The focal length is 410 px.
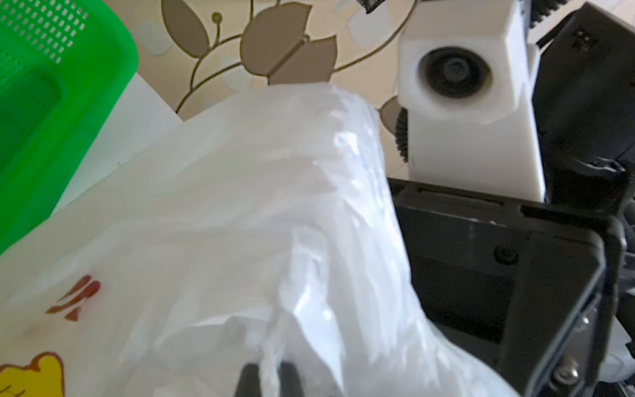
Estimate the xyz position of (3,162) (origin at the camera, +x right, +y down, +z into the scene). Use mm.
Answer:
(-282, -30, 332)

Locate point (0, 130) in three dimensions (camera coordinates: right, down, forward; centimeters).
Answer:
(-29.6, -5.9, 34.2)

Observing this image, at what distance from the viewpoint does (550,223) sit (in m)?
0.145

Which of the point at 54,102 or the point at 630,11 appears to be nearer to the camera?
the point at 54,102

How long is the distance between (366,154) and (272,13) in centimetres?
52.2

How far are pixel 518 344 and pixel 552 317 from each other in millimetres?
13

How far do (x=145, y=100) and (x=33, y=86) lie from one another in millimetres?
157

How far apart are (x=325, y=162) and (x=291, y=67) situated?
534 millimetres

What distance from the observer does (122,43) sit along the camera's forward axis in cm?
40.9

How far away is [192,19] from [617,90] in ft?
1.824

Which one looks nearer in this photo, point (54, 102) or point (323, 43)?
point (54, 102)

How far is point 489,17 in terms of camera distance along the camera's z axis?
0.406ft

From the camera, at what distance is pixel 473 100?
0.134m

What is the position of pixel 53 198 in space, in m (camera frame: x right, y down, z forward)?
(-0.189, 0.000, 0.270)

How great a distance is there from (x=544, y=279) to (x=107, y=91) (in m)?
0.366

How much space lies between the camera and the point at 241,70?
0.618 meters

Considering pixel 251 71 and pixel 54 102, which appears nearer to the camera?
pixel 54 102

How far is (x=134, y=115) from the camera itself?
0.502m

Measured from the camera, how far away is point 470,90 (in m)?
0.133

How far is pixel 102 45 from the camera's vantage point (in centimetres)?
41.2

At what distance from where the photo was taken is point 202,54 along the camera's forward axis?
61.0cm
